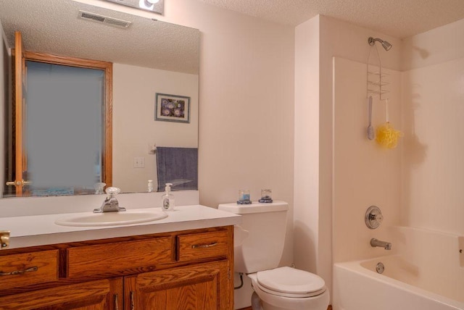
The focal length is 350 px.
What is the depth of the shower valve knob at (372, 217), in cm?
276.6
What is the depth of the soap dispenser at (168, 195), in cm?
206.4
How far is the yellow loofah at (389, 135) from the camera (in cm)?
273.6
